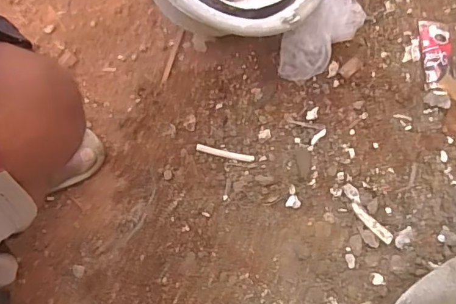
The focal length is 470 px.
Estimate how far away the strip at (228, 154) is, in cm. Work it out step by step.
Opposite edges: (195, 147), (254, 161)
True size ≈ 8.8 cm
Apparent size = √((254 - 195)² + (161 - 147)²) = 61 px
Distance = focal length × true size / apparent size = 470 × 8.8 / 61 = 67.8 cm
